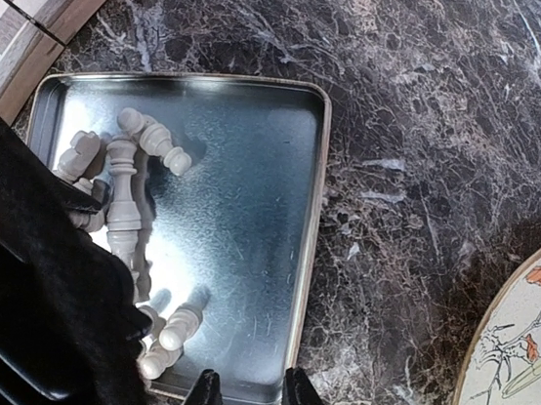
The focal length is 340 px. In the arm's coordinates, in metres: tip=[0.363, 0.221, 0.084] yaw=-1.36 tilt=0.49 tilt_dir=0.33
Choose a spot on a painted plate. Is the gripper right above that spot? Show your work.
Painted plate: pixel (512, 400)
Spot straight below the gripper: (261, 320)
Gap right in the picture ≈ 0.157 m
Gap up in the picture ≈ -0.063 m
Picture right, in the arm's axes = (cos(yaw), sin(yaw)) = (cos(-1.36), sin(-1.36)) = (0.209, -0.978)
Picture up, in the arm's axes = (-sin(yaw), cos(yaw)) = (0.978, 0.209)
Move = gap right * picture right + gap up * picture up = 0.157 * (0.209, -0.978) + (-0.063) * (0.978, 0.209) = (-0.029, -0.167) m
Goal = tip + move = (0.363, 0.221) + (-0.029, -0.167) = (0.334, 0.054) m
Length of the move = sqrt((-0.029)^2 + (-0.167)^2) = 0.169 m
Lined up (within 0.02 m)? 0.169 >= 0.02, so no
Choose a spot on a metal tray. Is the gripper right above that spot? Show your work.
Metal tray: pixel (236, 222)
Spot straight below the gripper: (261, 320)
Gap right in the picture ≈ -0.012 m
Gap up in the picture ≈ 0.051 m
Picture right, in the arm's axes = (cos(yaw), sin(yaw)) = (cos(-1.36), sin(-1.36)) = (0.209, -0.978)
Picture up, in the arm's axes = (-sin(yaw), cos(yaw)) = (0.978, 0.209)
Move = gap right * picture right + gap up * picture up = -0.012 * (0.209, -0.978) + 0.051 * (0.978, 0.209) = (0.047, 0.022) m
Goal = tip + move = (0.363, 0.221) + (0.047, 0.022) = (0.410, 0.243) m
Length of the move = sqrt(0.047^2 + 0.022^2) = 0.052 m
Lined up (within 0.02 m)? 0.052 >= 0.02, so no
